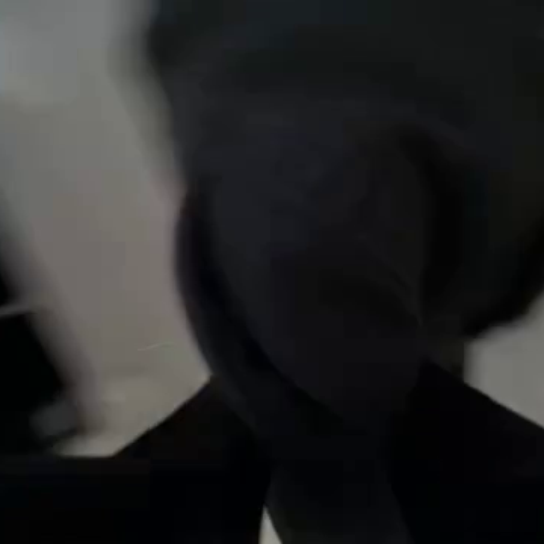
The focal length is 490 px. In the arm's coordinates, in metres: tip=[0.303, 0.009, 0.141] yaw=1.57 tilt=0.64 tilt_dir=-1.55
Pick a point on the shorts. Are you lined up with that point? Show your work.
Shorts: at (352, 349)
Going straight down, the gripper lands at: (490, 221)
Error right in the picture ≈ 0.020 m, ignoring height (the point only appears left of the landing spot because of the viewpoint)
Error up in the picture ≈ 0.021 m, ignoring height (the point only appears below the landing spot because of the viewpoint)
Picture right, in the arm's axes = (cos(yaw), sin(yaw)) = (cos(1.57), sin(1.57)) = (0.001, 1.000)
Picture up, in the arm's axes = (-sin(yaw), cos(yaw)) = (-1.000, 0.001)
Move = error right * picture right + error up * picture up = 0.020 * (0.001, 1.000) + 0.021 * (-1.000, 0.001) = (-0.021, 0.020) m
New position = tip + move = (0.303, 0.009) + (-0.021, 0.020) = (0.282, 0.029) m
Length of the move = sqrt((-0.021)^2 + 0.020^2) = 0.029 m
Lined up (within 0.02 m)? 0.029 >= 0.02, so no
